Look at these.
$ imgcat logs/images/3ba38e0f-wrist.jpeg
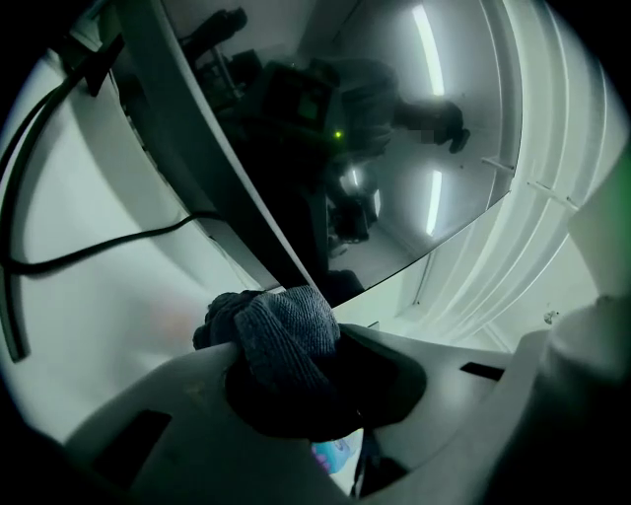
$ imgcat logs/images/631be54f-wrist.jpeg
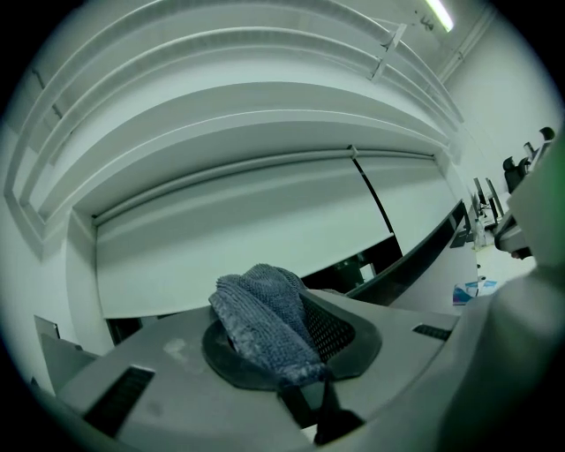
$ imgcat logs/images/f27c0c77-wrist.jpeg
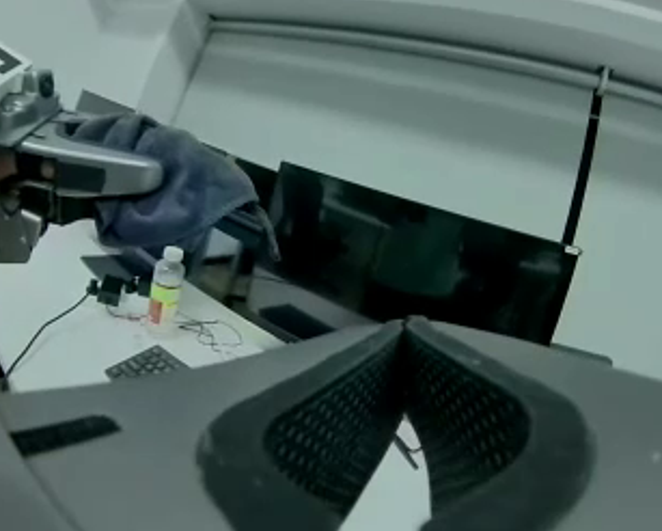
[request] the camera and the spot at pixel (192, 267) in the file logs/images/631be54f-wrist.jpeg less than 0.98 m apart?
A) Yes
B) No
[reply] A) Yes
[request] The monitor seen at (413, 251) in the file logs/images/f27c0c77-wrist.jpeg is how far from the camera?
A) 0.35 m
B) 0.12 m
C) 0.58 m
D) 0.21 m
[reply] C) 0.58 m
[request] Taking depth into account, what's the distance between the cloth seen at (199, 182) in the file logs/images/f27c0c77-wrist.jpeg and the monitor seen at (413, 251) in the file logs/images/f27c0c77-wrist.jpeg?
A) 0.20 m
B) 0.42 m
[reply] B) 0.42 m
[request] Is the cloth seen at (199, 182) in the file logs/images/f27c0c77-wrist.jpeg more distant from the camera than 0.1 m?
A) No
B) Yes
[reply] B) Yes
